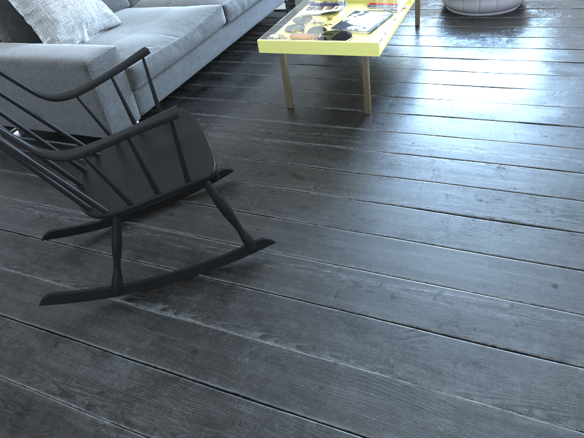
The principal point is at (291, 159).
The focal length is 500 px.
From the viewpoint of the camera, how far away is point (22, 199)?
7.43ft

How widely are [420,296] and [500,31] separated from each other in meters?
2.24

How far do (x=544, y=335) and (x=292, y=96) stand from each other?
1659 mm

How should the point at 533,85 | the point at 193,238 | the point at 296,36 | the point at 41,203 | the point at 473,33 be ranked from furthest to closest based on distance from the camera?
the point at 296,36 > the point at 473,33 > the point at 533,85 > the point at 41,203 > the point at 193,238

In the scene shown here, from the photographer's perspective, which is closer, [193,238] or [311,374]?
[311,374]

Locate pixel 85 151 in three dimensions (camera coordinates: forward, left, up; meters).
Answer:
(1.35, 0.56, 0.02)

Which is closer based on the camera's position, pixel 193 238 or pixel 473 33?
pixel 193 238

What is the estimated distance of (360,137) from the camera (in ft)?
7.63

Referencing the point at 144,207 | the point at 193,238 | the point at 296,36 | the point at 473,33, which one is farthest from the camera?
the point at 296,36

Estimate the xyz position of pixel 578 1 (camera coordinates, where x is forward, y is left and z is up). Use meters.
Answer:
(3.40, -1.94, 1.06)

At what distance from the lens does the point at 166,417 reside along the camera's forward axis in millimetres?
1304

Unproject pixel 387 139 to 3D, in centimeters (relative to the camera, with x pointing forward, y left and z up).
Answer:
(228, -43, 9)

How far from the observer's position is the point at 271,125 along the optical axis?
2.53 meters

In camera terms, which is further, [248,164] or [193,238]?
[248,164]

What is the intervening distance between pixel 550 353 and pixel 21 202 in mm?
2128

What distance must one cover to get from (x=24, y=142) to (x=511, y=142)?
5.99 feet

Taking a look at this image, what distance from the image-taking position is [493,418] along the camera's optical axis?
120 centimetres

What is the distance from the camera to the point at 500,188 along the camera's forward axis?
1.89 metres

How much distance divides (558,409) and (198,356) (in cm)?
94

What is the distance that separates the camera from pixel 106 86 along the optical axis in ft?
7.76

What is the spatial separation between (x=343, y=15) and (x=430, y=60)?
297 inches

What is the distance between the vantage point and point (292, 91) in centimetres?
282

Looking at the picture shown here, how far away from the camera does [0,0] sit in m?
2.66
